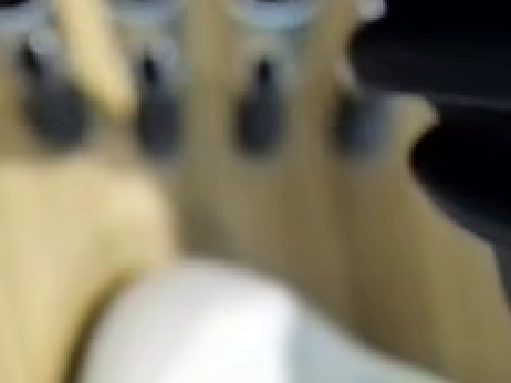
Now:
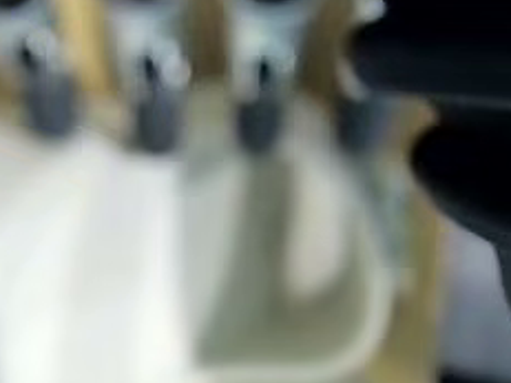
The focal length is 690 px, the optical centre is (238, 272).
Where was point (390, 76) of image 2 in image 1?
on the gripper
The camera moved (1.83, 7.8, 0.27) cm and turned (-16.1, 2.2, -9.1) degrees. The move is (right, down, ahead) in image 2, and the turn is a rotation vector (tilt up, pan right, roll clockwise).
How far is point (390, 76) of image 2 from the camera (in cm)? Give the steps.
In image 1: it moves with the camera, so can't triangulate
Estimated depth ≈ 7.2 cm
